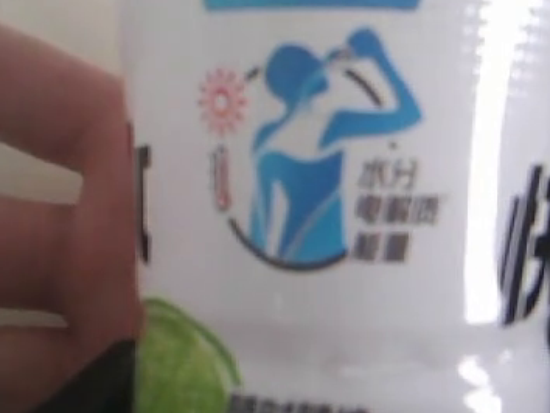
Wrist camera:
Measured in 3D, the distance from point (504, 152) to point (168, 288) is 0.039 metres.
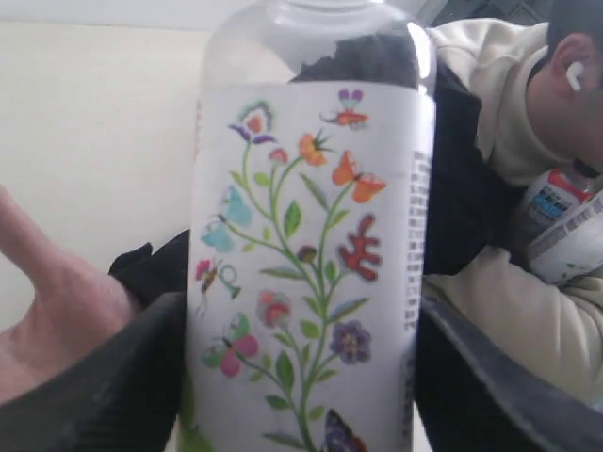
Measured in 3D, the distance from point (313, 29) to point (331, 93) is 0.017 metres.
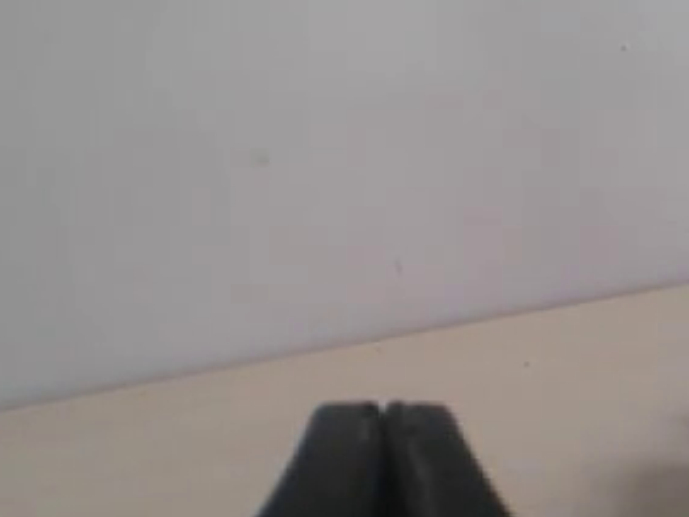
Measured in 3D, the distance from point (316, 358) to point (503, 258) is 0.136 metres.
